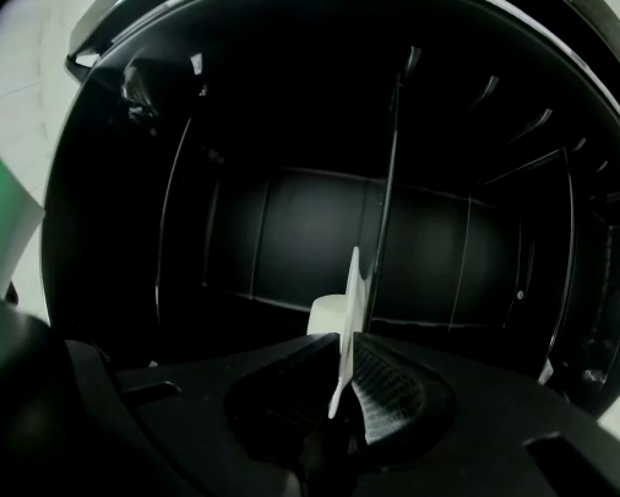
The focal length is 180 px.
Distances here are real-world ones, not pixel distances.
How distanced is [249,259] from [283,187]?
16.9cm

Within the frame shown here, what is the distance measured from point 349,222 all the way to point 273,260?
0.571 feet

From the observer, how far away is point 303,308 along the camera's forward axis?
1.240 feet

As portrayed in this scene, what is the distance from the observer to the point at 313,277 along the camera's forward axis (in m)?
0.371

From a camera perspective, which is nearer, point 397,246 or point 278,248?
point 397,246

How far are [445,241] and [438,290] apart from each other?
0.337ft

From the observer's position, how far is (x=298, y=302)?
14.99 inches

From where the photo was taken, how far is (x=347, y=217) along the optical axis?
34.7 cm

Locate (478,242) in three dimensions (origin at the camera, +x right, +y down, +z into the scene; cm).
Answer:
(34.9, -1.0, 28.6)

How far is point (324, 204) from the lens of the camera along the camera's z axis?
355 millimetres

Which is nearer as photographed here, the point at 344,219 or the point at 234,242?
the point at 344,219

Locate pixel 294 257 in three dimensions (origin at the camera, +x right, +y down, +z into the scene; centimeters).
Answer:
(-3.1, 1.7, 37.6)

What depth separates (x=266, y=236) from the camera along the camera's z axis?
0.385 m

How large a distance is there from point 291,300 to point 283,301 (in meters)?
0.017

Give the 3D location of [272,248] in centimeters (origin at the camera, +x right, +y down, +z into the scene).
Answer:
(-7.7, 0.0, 38.4)

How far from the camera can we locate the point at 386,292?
337mm

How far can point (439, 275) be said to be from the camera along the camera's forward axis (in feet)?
1.016

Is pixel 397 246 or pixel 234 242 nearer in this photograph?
pixel 397 246

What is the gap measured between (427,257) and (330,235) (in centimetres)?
19.9

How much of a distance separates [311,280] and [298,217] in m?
0.129

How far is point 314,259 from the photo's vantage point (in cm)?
36.8
